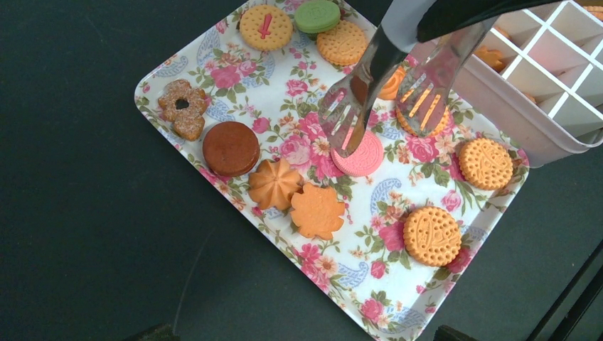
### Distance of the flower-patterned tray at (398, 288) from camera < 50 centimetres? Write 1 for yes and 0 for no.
1

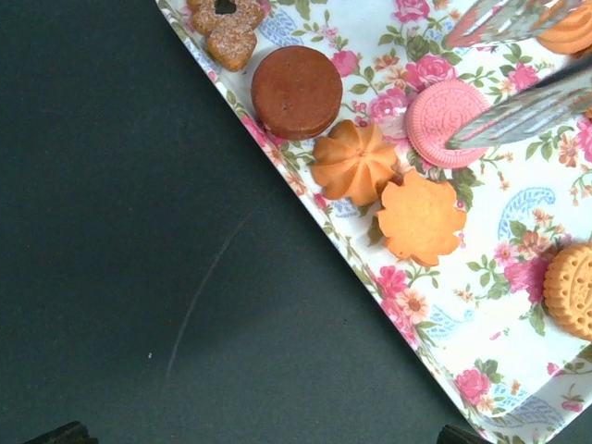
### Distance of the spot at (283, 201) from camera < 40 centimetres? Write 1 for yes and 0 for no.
1

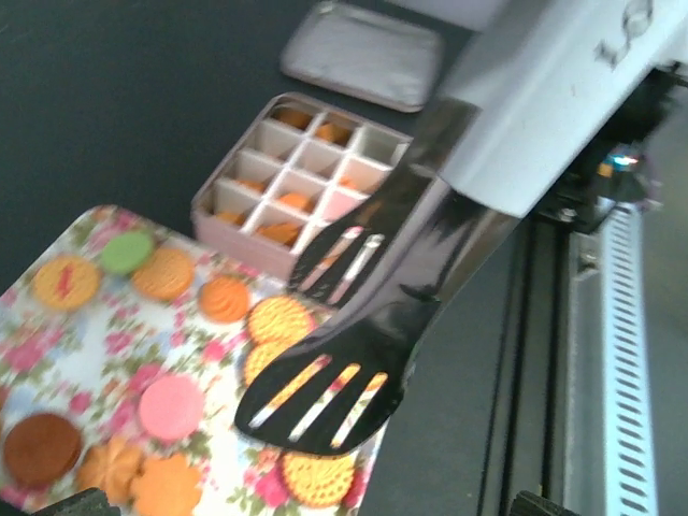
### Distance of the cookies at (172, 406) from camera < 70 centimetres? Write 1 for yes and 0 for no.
1

